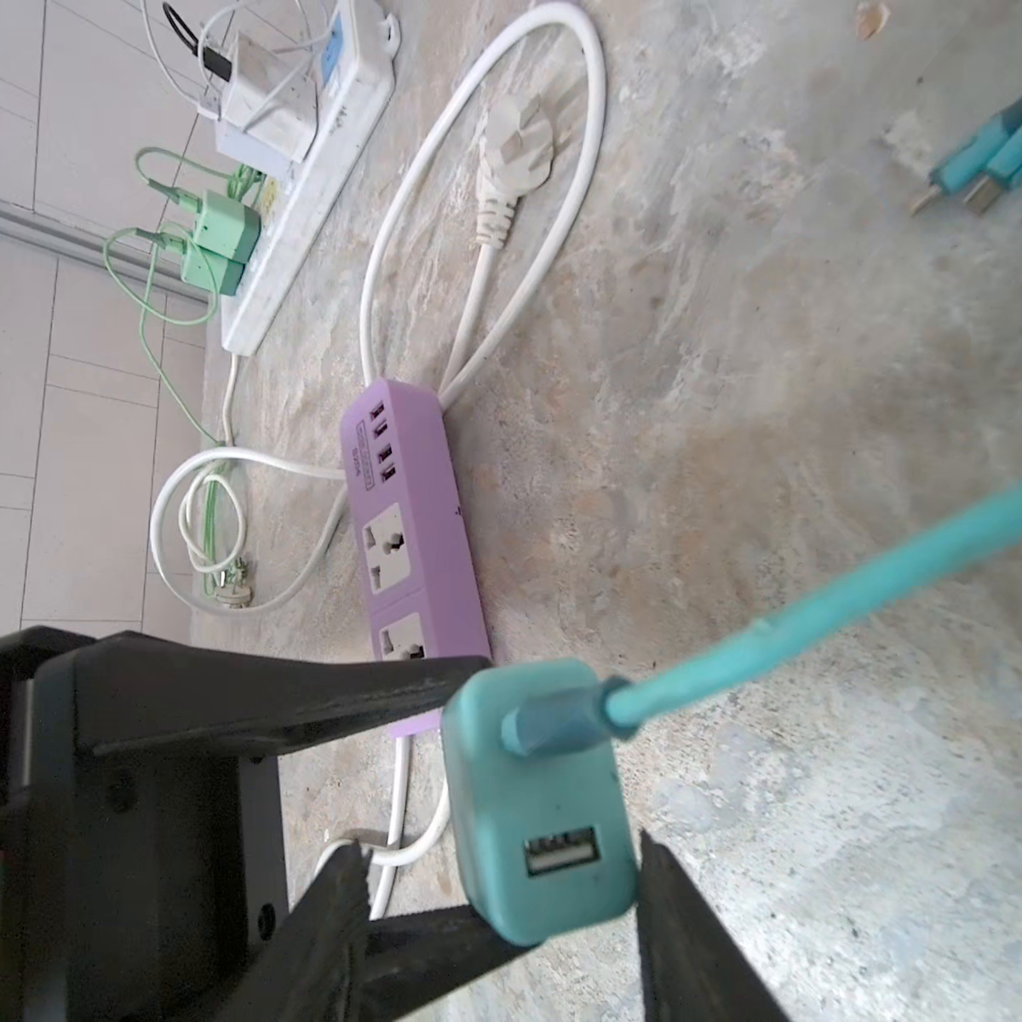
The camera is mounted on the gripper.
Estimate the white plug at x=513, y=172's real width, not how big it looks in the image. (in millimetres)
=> My estimate is 32 mm.
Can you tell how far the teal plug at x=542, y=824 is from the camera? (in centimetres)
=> Its depth is about 9.1 cm.
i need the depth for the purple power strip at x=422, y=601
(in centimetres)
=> The camera is 25.4 cm from the purple power strip at x=422, y=601.
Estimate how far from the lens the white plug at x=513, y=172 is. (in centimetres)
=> Looks like 25.4 cm.
